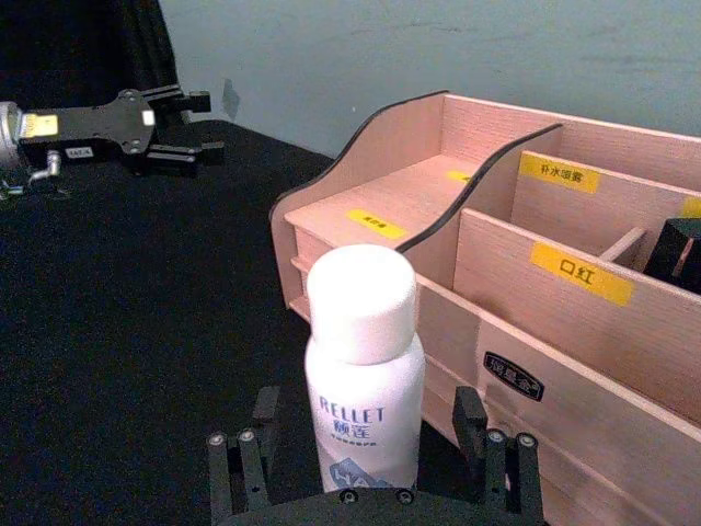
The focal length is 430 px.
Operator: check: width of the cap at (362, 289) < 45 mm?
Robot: Yes
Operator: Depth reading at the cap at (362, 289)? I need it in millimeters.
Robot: 134 mm
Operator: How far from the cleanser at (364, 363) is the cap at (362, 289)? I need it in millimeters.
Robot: 24 mm
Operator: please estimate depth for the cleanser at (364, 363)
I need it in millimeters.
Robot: 139 mm
